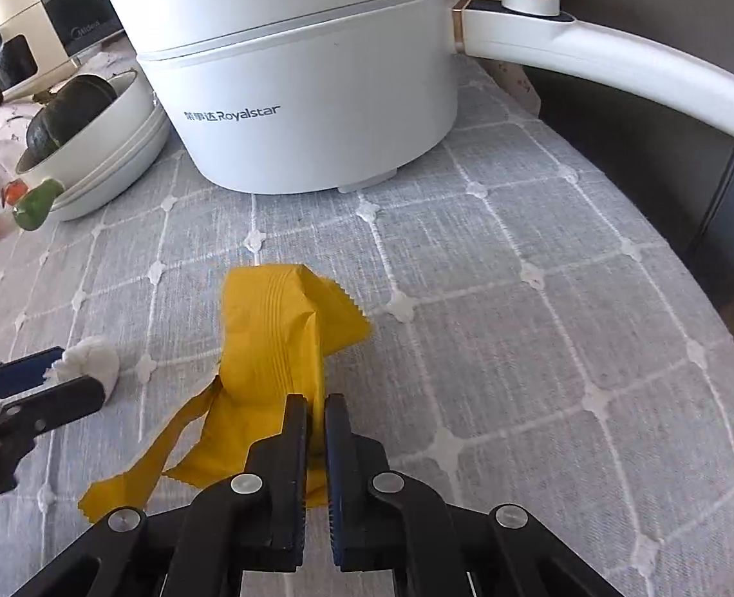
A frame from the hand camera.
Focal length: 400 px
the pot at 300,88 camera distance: 17.4 centimeters
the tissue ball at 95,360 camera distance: 17.9 centimeters
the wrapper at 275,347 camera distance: 12.3 centimeters
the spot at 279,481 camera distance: 7.7 centimeters
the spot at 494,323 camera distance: 17.8 centimeters
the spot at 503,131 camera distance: 26.5 centimeters
